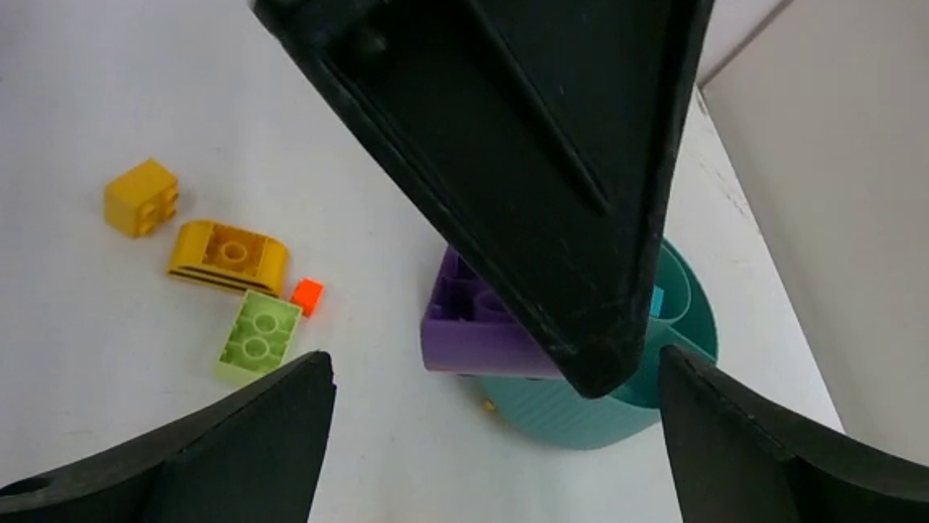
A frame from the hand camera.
distance from fingertips to the yellow rectangular plastic brick located at 214,253?
26.7 centimetres.

Check whether the purple lego located at 470,334 sits less than 1 centimetre away from the jaw tips.
No.

